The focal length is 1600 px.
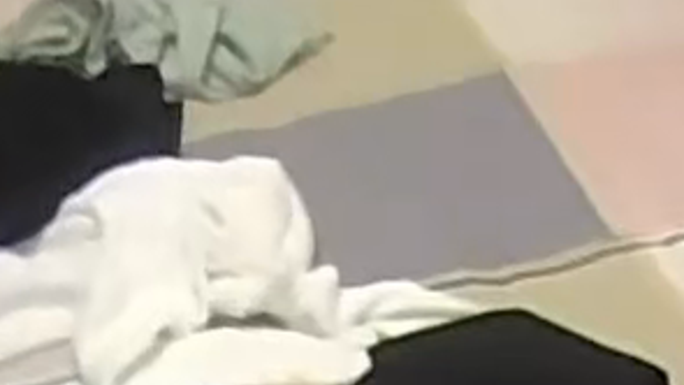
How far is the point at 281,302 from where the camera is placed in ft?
4.848

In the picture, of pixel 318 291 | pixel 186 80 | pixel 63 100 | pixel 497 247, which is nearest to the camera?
pixel 318 291

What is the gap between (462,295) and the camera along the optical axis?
151.7 cm

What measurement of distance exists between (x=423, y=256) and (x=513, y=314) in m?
0.580

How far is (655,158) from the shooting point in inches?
73.24

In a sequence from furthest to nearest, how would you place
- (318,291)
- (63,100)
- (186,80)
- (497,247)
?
(497,247)
(186,80)
(63,100)
(318,291)

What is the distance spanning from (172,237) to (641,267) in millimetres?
453

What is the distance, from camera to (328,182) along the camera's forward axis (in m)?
1.924

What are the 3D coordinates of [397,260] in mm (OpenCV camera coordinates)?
(70, 87, 2036)

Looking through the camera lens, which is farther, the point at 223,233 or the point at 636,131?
the point at 636,131

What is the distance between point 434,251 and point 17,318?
0.690m

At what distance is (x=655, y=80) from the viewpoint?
178.8 cm

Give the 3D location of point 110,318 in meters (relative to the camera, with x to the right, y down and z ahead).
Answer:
(-0.222, 0.121, 1.522)

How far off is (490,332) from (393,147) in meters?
0.513

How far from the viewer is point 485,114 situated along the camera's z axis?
1931 mm

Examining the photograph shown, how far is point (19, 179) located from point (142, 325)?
271 mm

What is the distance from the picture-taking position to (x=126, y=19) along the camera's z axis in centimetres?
190.5

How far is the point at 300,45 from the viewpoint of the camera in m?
1.887

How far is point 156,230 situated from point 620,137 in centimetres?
57.6

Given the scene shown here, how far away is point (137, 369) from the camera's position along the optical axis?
143.4 centimetres

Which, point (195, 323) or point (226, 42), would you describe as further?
point (226, 42)

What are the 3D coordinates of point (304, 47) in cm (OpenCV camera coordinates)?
(-4.4, -17.0, 188.7)

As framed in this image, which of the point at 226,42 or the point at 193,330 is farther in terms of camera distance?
the point at 226,42
